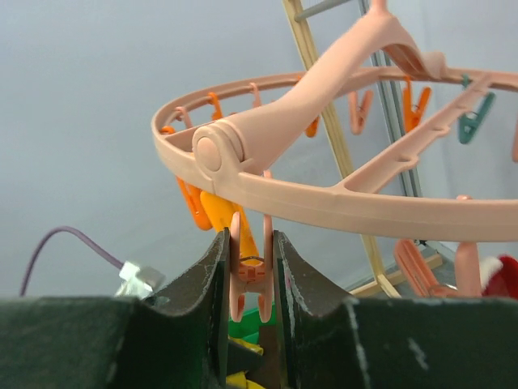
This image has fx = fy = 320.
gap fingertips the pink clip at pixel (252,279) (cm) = 2.0
